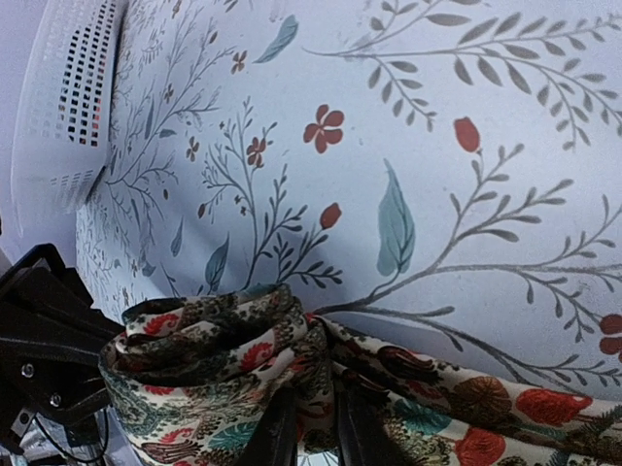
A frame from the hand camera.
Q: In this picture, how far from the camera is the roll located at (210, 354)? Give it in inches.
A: About 3.1 inches
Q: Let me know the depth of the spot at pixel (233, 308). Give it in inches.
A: About 3.5 inches
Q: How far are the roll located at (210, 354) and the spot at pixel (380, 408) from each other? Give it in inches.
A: About 2.0 inches
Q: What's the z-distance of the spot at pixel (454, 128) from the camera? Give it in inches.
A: About 3.0 inches
